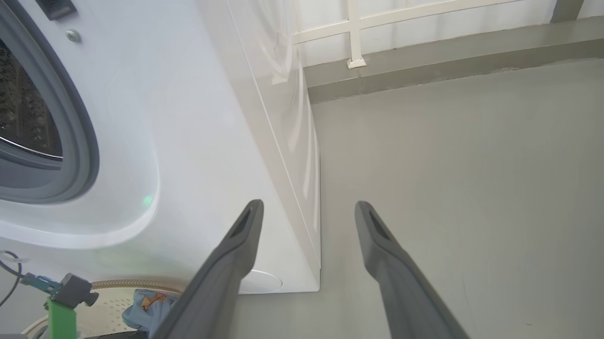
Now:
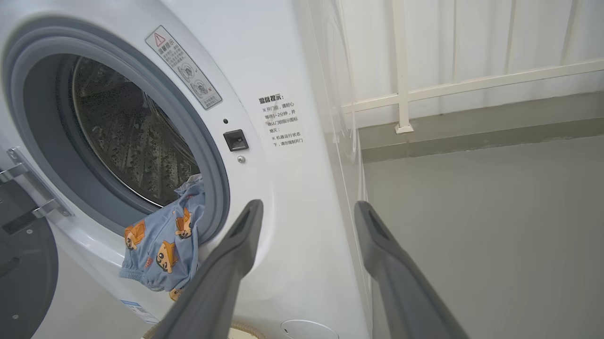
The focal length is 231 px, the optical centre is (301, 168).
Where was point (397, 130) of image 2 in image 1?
[349, 64]
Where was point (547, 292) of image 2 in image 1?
[491, 214]
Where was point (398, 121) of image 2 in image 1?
[350, 55]
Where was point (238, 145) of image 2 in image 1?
[58, 8]
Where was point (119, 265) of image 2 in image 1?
out of view
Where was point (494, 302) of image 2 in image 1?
[440, 228]
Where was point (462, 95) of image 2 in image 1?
[416, 24]
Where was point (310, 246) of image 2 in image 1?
[213, 173]
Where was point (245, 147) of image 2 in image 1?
[70, 9]
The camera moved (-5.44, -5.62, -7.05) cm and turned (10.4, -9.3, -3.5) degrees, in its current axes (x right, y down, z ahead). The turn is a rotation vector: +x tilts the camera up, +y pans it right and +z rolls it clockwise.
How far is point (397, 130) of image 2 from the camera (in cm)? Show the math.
Same point in image 1: (349, 64)
Lens distortion: small
Without the rotation = (349, 64) rotated by (-10.4, 9.3, 3.5) degrees = (391, 112)
Shift in y = 112 − 130 = -18 px
Pixels from centre = 112 − 168 = -56 px
Depth = (focal length × move down − pixels from centre × move ahead) ÷ shift = (231 × (-5.62) − (-56) × (-7.05)) ÷ (-18) = (-1298.22 − 394.8) ÷ (-18) = -1693.02 ÷ (-18) = 94.1 cm
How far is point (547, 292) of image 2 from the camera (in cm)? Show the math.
Same point in image 1: (491, 214)
Lens distortion: too large to triangulate
Depth by eye ≈ 40.7 cm
